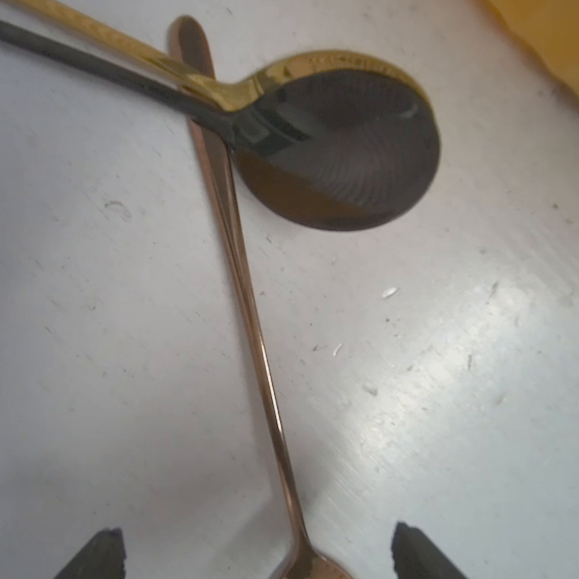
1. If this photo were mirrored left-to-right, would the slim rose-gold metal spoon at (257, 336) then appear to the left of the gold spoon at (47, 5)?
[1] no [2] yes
2
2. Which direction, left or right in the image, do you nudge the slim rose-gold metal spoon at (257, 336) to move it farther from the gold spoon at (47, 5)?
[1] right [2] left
1
